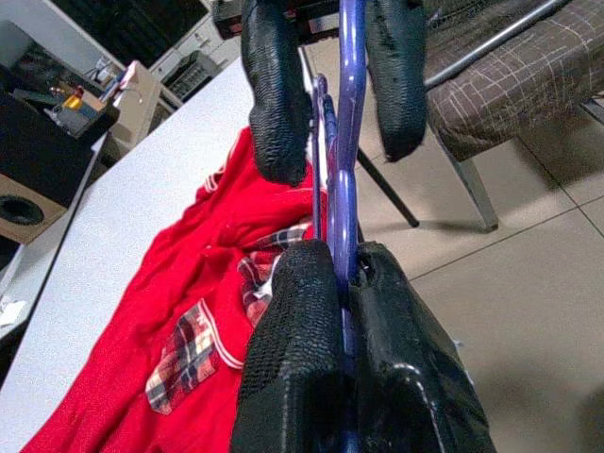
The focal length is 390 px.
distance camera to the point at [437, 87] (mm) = 813
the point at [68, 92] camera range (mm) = 1229
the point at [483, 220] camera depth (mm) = 973
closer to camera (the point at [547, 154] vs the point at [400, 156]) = point at [400, 156]
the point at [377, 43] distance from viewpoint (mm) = 103
